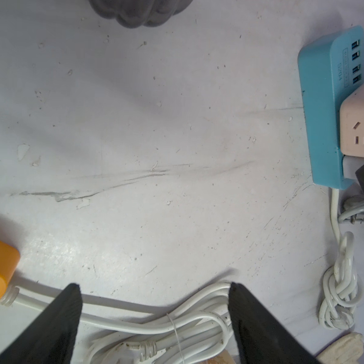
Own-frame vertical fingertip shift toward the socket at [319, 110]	up
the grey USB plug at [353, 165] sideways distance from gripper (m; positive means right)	0.21
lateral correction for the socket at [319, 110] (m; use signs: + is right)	0.17
